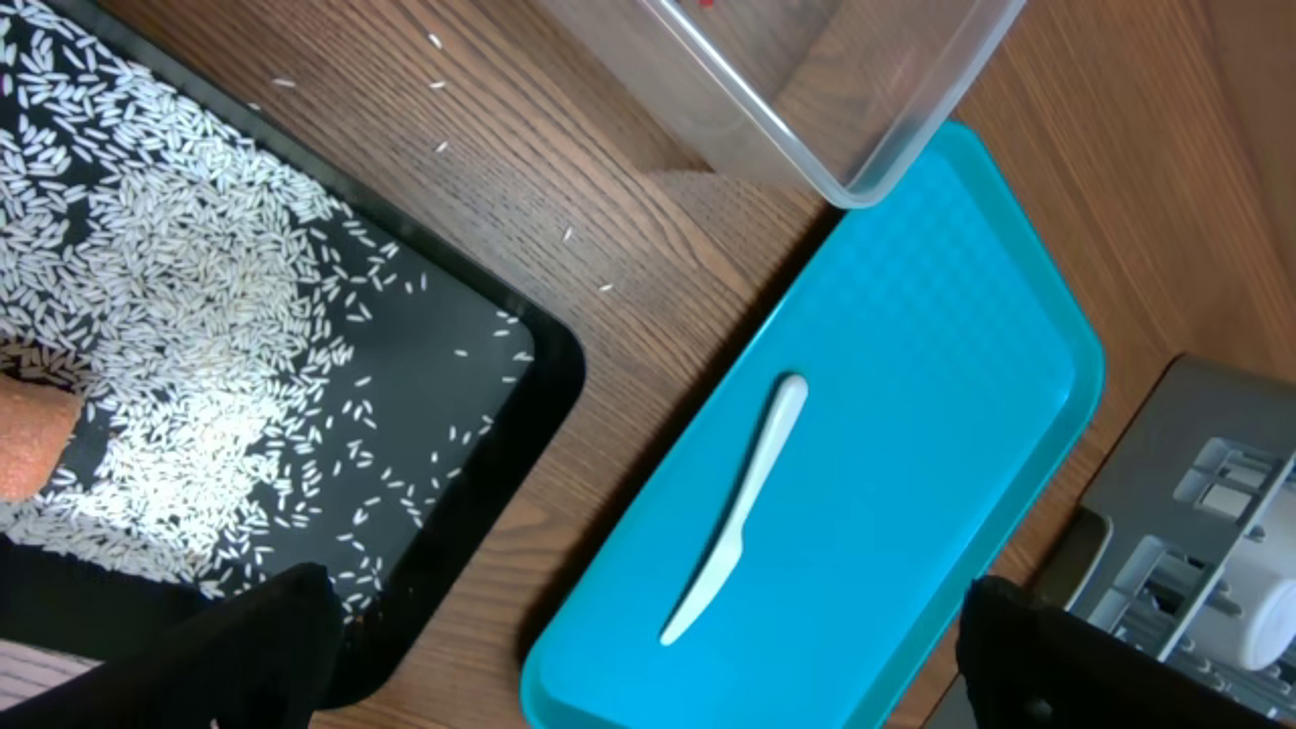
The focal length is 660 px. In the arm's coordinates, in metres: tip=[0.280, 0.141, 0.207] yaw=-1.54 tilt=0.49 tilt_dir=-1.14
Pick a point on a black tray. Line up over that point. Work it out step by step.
Black tray: pixel (88, 610)
Going straight down, the gripper lands at: (424, 322)
Gap right in the image ≈ -0.127 m
Gap up in the image ≈ -0.091 m
Image right, in the arm's axes = (cos(yaw), sin(yaw)) = (cos(-1.54), sin(-1.54)) = (0.031, -1.000)
Image up, in the arm's axes = (-sin(yaw), cos(yaw)) = (1.000, 0.031)
Move = gap right × image right + gap up × image up = -0.127 × (0.031, -1.000) + (-0.091) × (1.000, 0.031) = (-0.095, 0.124) m
New position = tip + move = (0.280, 0.141) + (-0.095, 0.124) = (0.185, 0.265) m
Length of the move = √((-0.095)² + 0.124²) = 0.156 m
Lined up before the move (within 0.02 m)? 0.156 ≥ 0.02, so no
